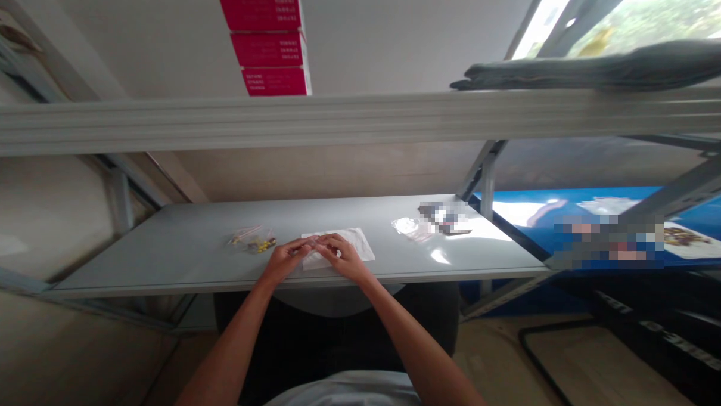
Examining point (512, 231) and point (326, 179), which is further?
point (326, 179)

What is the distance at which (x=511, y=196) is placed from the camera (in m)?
0.831

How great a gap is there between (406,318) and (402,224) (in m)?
0.312

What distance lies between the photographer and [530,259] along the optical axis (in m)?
0.500

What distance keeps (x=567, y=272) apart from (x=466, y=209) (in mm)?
284

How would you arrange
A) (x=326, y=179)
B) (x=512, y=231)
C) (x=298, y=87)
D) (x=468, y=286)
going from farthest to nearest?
(x=326, y=179) → (x=468, y=286) → (x=512, y=231) → (x=298, y=87)

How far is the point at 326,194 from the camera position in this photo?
3.316 feet

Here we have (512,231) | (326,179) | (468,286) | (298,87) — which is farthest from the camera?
(326,179)

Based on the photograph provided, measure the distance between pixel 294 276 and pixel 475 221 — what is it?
565mm

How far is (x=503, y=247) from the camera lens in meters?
0.533

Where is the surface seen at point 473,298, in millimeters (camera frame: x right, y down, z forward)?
(398, 457, 740)

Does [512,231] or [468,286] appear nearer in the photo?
[512,231]

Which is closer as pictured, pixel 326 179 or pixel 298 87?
pixel 298 87

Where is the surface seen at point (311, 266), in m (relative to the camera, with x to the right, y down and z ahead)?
(-0.117, 0.199, 0.436)

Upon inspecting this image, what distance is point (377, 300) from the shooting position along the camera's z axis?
1.158 ft

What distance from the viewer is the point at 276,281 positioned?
0.361m

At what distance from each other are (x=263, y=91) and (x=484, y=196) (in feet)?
2.320

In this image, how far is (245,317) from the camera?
304mm

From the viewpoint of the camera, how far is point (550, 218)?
65.3 centimetres

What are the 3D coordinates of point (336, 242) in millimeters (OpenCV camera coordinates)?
(-54, 113, 405)

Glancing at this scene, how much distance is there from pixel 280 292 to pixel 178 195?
0.688 metres

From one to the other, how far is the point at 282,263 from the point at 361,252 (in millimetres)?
196

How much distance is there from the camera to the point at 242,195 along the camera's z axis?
90.5 centimetres
